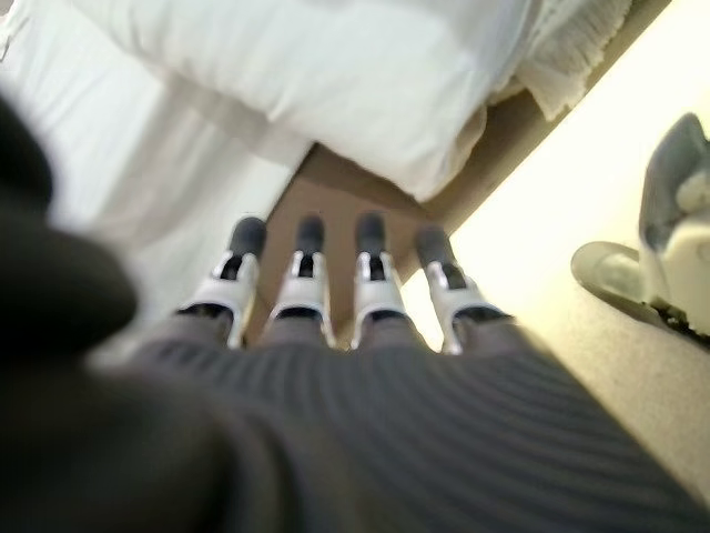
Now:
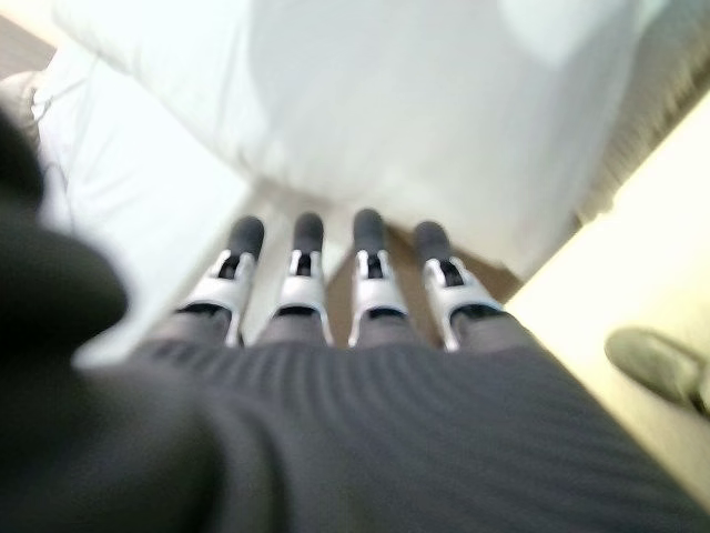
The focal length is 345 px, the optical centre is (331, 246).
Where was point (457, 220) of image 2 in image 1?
[371, 99]
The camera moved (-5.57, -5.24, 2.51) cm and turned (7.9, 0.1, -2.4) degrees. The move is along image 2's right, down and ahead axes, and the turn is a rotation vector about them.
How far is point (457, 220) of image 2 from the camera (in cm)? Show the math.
Match in image 1: (371, 99)
Lens distortion: small
Without the rotation = (371, 99) rotated by (-7.9, -0.1, 2.4) degrees = (373, 154)
Parallax in x = 373 - 457 = -84 px
Pixels from centre = 373 - 331 = 42 px
Depth = (focal length × move right - pixels from centre × move ahead) / parallax = (345 × (-5.57) - 42 × 2.51) / (-84) = (-1921.65 - 105.42) / (-84) = -2027.07 / (-84) = 24.1 cm
